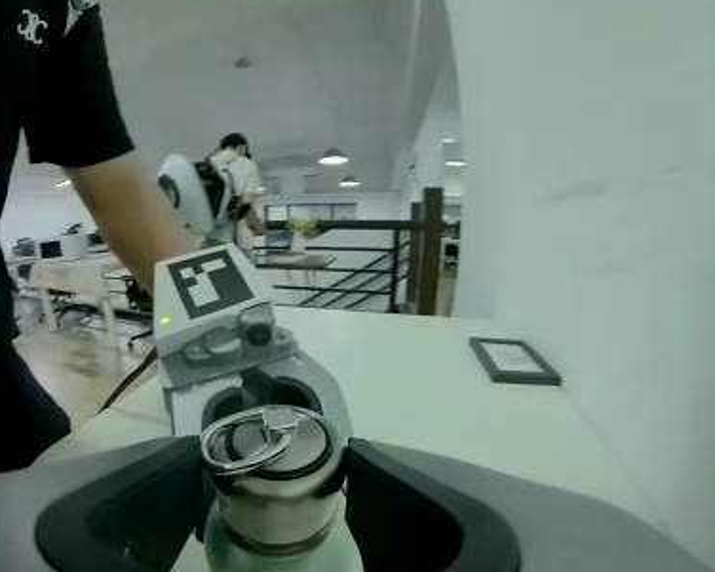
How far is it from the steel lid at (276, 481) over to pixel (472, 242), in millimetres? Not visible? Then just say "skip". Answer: 997 mm
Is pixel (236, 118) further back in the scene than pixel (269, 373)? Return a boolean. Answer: true
